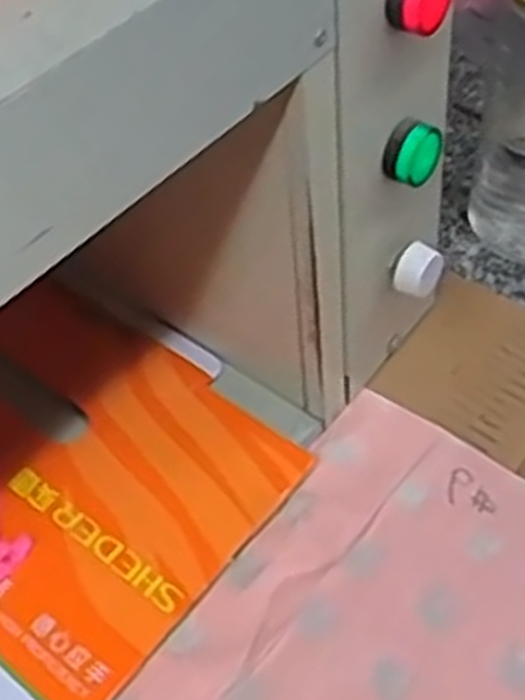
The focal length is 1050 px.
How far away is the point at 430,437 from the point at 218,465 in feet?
0.349

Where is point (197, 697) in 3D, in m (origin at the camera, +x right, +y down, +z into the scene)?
(-0.027, 0.143, 0.453)

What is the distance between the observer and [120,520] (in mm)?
496

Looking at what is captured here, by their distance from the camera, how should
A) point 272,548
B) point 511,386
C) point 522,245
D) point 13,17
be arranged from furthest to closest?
point 522,245 → point 511,386 → point 272,548 → point 13,17

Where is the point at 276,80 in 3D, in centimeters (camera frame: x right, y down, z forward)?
(0.5, -9.5, 36.4)

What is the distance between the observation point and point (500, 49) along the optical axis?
0.728 metres

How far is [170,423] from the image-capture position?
527mm

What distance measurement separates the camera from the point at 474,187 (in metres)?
0.630

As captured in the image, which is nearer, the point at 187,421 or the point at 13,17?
the point at 13,17

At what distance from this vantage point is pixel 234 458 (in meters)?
0.509

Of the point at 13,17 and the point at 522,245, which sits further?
the point at 522,245

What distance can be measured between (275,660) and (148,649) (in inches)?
2.12

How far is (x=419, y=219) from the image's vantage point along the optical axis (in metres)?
0.496

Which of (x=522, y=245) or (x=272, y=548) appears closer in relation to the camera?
(x=272, y=548)

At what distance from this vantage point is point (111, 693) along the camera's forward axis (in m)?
0.446

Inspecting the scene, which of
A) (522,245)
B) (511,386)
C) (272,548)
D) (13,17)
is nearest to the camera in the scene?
(13,17)

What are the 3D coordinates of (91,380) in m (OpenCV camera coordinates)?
(-0.087, 0.015, 0.544)

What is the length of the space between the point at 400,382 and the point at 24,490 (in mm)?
197

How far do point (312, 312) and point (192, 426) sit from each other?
0.094 metres

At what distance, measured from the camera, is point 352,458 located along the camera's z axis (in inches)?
20.48

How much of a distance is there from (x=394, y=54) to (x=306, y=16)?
77mm

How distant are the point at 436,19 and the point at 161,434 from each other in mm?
242

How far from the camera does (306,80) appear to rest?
1.267 ft
